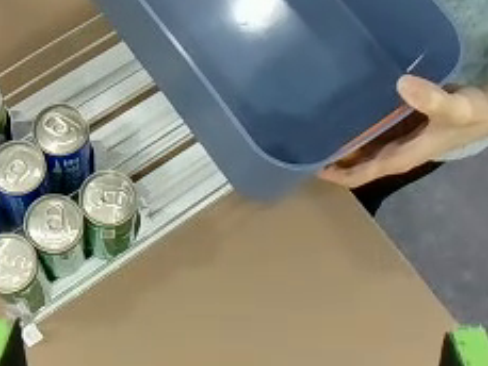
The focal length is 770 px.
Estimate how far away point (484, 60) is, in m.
0.741
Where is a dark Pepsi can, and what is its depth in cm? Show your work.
Location: (18, 162)
Endpoints: (9, 144), (29, 207)
Span in the image = √((29 - 9)² + (207 - 144)²) = 66 px
Physical span ≈ 5.9 cm
Distance = focal length × physical span / span in the image = 770 × 5.9 / 66 = 68.8 cm
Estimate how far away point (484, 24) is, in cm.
68.7
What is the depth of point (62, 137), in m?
0.678
